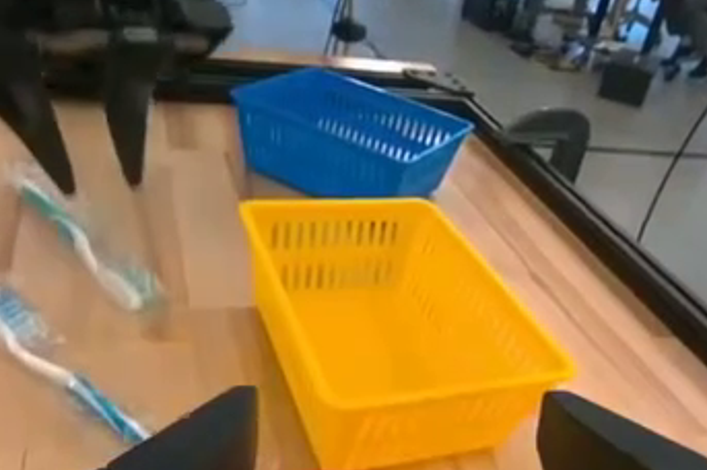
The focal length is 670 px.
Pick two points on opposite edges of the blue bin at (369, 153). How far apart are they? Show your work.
Physical size ≈ 15.9 cm
Edge pixels: (236, 102), (441, 177)
Size in pixels = √((441 − 236)² + (177 − 102)²) = 218 px
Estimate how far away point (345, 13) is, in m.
1.214
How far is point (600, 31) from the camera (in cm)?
415.5
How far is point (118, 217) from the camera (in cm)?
42.3
